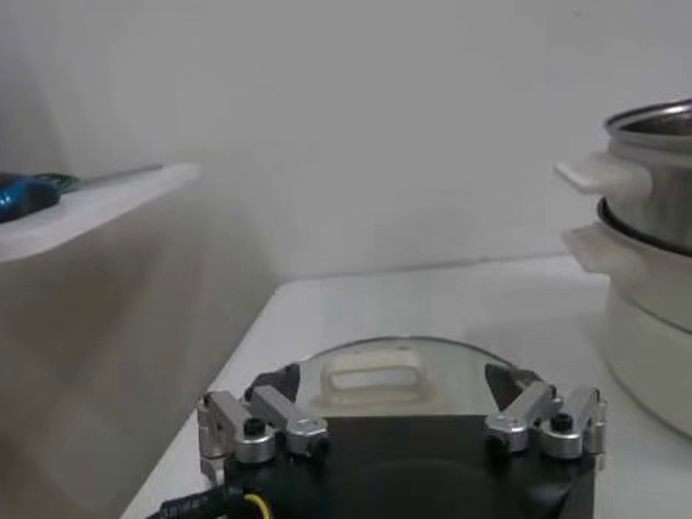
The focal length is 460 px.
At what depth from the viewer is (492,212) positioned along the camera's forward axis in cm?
66.5

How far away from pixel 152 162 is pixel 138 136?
0.042m

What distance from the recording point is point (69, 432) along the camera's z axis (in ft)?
3.096

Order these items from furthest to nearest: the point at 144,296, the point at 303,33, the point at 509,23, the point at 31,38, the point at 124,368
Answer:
1. the point at 124,368
2. the point at 144,296
3. the point at 31,38
4. the point at 303,33
5. the point at 509,23

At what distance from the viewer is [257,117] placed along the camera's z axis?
668mm

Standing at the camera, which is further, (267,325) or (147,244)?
(147,244)

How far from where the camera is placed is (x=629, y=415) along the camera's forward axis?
35.5 centimetres

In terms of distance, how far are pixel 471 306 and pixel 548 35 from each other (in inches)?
14.04

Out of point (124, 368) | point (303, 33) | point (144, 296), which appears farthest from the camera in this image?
point (124, 368)

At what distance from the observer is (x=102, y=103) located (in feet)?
2.283

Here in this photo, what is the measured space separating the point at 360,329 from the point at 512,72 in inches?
15.21

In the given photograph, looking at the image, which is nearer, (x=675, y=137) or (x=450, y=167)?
(x=675, y=137)

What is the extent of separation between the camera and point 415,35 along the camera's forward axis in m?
0.599

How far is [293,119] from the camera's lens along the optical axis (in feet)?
2.170

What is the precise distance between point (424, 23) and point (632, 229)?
0.404 meters

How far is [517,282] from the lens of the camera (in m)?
0.608

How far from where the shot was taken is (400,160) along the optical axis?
2.161ft

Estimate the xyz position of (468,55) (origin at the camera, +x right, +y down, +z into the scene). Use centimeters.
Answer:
(16.1, -26.5, 59.7)

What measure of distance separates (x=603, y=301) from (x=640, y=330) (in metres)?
0.213

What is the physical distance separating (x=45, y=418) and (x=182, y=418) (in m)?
0.290

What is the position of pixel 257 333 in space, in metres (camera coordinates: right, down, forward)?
(-0.112, 0.094, 0.595)

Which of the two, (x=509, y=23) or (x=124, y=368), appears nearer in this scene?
(x=509, y=23)

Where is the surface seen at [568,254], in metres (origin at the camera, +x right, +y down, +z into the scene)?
(0.328, -0.007, 0.662)
